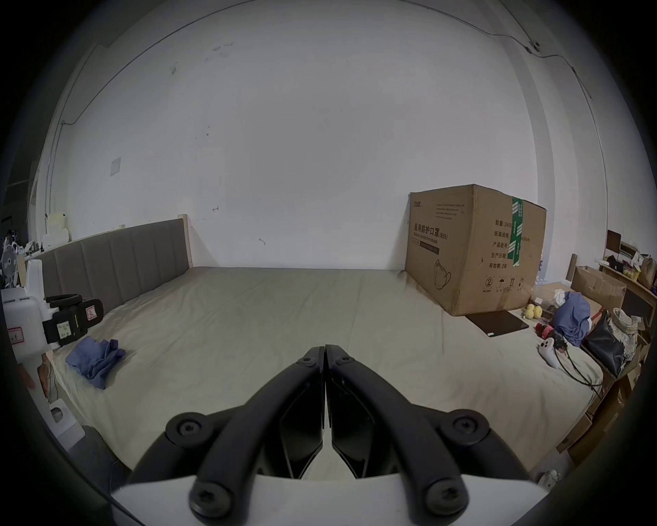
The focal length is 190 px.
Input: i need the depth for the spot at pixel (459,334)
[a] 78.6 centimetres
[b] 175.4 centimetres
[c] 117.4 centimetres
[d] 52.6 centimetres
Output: d
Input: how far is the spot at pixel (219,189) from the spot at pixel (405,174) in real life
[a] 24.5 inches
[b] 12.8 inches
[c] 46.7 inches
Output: c
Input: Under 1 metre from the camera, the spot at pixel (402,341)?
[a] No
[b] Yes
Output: b
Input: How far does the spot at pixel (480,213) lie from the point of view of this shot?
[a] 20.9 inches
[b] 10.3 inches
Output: a
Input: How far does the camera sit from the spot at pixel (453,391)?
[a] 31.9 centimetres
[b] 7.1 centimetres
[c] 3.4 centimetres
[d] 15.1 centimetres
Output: a
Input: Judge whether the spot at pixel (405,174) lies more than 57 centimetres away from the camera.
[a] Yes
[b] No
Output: a
